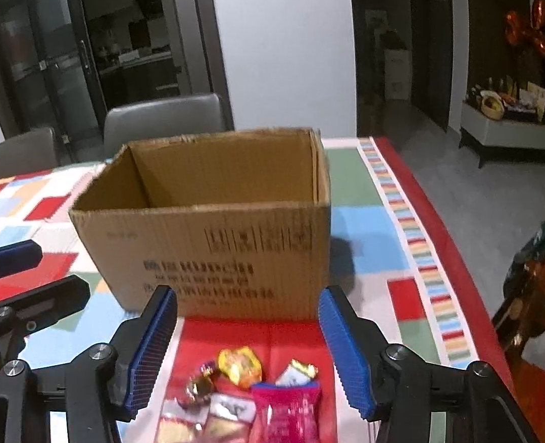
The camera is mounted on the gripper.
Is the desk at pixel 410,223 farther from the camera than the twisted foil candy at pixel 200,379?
yes
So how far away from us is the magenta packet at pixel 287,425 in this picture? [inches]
The camera is 8.0 in from the magenta packet at pixel 287,425.
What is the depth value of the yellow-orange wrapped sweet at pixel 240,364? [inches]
That's 10.2 in.
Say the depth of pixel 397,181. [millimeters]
Its depth is about 505 mm.
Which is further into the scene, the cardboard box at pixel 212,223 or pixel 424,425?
The cardboard box at pixel 212,223 is deeper.
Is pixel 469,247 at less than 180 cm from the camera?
yes
